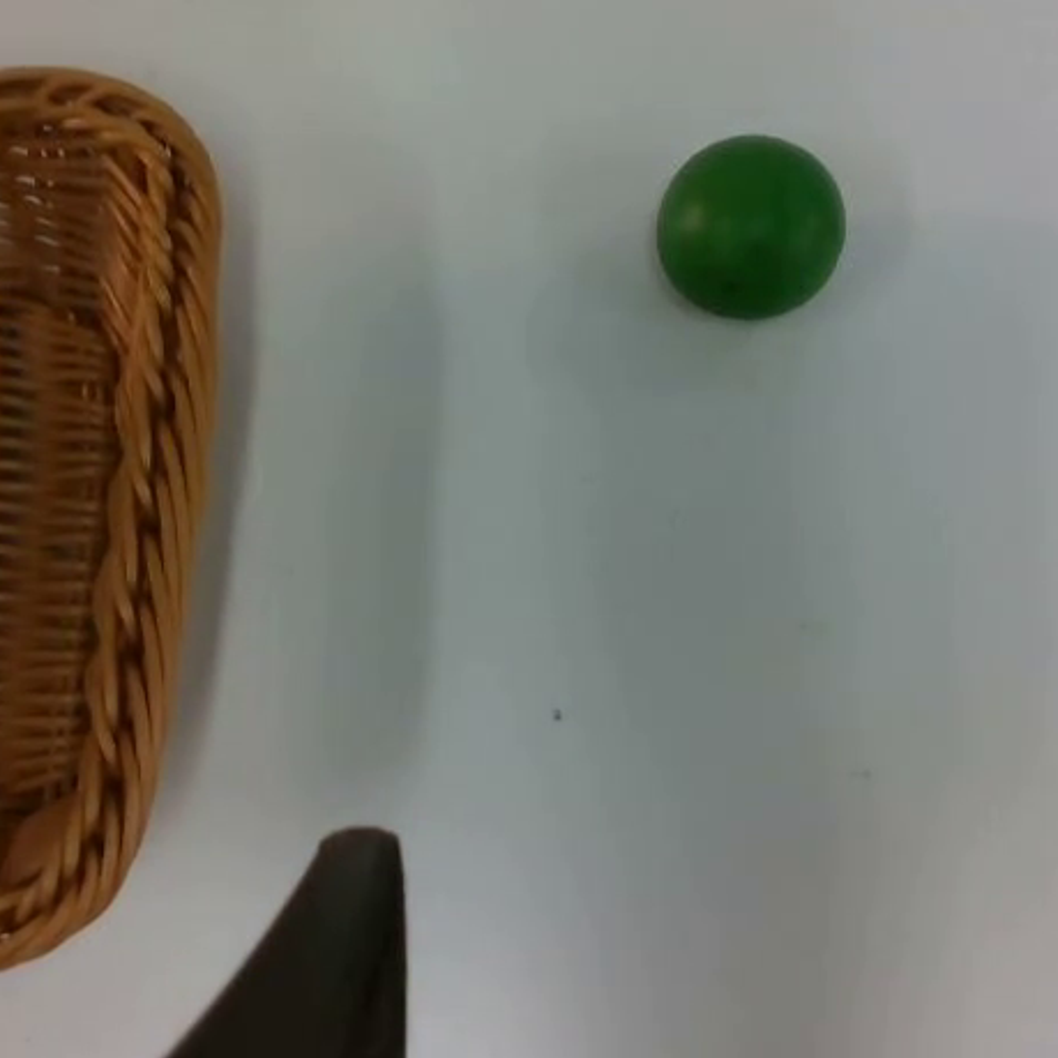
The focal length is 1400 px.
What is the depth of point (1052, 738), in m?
0.333
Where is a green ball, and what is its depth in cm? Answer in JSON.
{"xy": [750, 229], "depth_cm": 33.1}
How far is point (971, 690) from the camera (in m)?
0.337
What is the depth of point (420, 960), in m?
0.327
